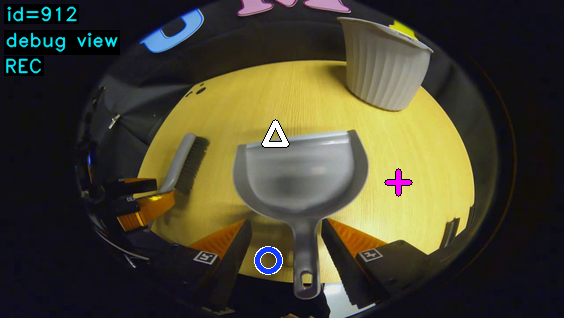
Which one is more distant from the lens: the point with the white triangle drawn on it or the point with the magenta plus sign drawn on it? the point with the white triangle drawn on it
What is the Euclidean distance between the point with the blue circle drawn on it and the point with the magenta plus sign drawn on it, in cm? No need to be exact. 27 cm
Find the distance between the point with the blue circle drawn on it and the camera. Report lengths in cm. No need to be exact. 17 cm
